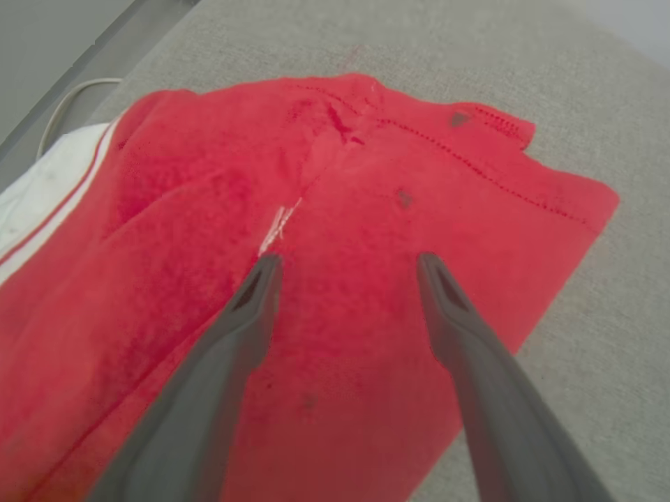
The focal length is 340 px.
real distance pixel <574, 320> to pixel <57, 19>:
66 cm
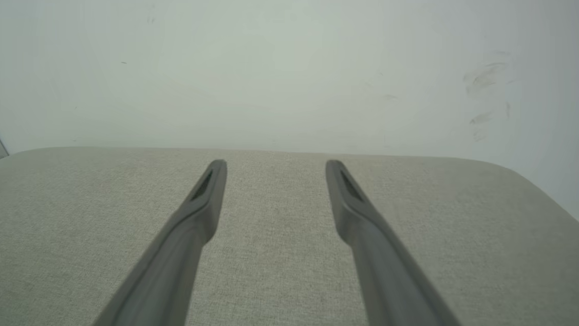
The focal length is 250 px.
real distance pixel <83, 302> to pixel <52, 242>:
11 cm
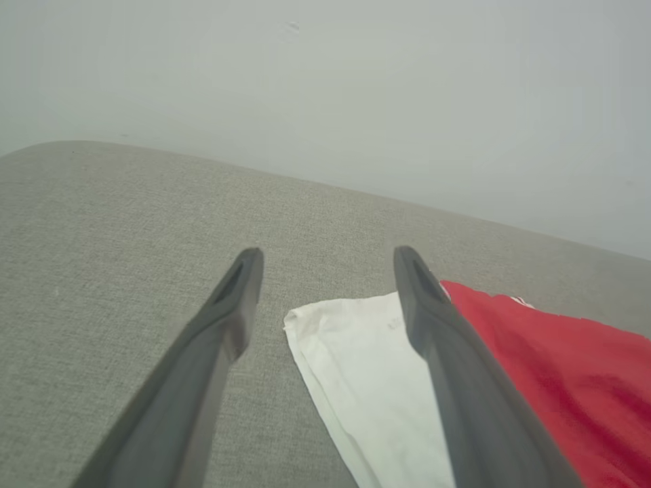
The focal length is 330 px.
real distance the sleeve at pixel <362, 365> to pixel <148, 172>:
31 cm
